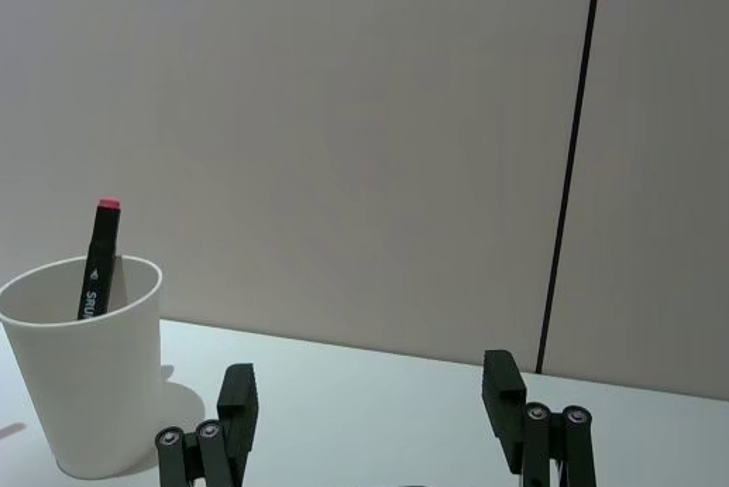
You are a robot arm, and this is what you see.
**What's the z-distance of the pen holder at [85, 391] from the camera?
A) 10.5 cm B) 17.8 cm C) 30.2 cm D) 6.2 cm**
C)

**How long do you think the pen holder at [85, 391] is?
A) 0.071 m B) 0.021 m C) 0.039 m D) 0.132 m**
D)

